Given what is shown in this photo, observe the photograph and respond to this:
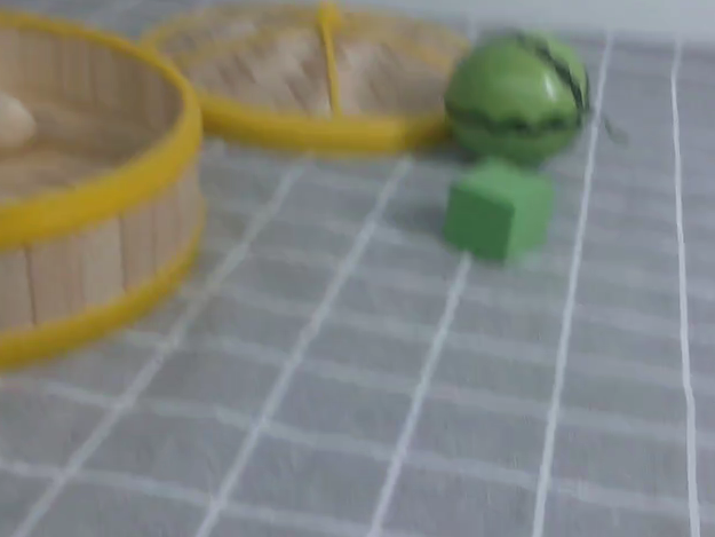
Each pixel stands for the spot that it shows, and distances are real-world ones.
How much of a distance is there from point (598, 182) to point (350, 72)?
15.6cm

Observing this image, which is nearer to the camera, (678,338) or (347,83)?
(678,338)

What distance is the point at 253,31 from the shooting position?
2.150 feet

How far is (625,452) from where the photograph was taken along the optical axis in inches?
14.12

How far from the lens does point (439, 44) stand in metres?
0.65

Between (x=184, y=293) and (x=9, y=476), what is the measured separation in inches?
4.81

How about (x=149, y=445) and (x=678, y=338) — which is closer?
(x=149, y=445)

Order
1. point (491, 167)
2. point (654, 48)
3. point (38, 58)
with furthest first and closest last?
point (654, 48), point (38, 58), point (491, 167)

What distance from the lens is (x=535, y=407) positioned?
0.38m

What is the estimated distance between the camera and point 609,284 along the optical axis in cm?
46.6

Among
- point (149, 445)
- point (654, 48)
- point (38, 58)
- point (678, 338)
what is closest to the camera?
point (149, 445)

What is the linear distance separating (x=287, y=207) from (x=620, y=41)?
389mm

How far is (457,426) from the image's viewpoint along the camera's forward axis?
367 millimetres

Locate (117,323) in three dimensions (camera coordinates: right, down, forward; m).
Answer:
(-0.092, 0.021, 0.404)

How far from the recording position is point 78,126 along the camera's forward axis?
20.04 inches

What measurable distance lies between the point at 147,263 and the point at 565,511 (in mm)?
186

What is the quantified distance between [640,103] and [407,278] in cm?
29.2

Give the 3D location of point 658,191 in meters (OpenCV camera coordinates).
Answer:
(0.163, -0.042, 0.557)

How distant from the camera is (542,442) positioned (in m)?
0.36

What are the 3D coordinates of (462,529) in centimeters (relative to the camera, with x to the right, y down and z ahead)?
(3.3, 8.2, 32.0)

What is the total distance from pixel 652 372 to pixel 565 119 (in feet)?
0.59

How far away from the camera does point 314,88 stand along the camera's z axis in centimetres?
59.0

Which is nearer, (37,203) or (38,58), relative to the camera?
(37,203)
